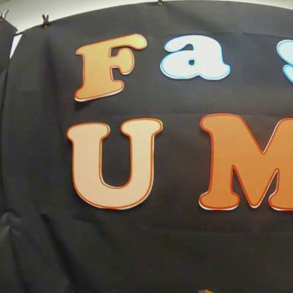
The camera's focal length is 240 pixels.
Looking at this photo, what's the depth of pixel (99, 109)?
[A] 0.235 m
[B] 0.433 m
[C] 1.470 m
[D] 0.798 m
D
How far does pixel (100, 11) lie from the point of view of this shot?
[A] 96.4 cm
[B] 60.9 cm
A
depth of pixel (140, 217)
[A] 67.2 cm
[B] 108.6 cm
A
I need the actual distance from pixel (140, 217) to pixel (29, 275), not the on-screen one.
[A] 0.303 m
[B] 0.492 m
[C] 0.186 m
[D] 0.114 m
B
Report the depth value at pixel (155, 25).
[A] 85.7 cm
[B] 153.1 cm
A
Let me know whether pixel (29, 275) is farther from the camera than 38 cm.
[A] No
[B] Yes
B
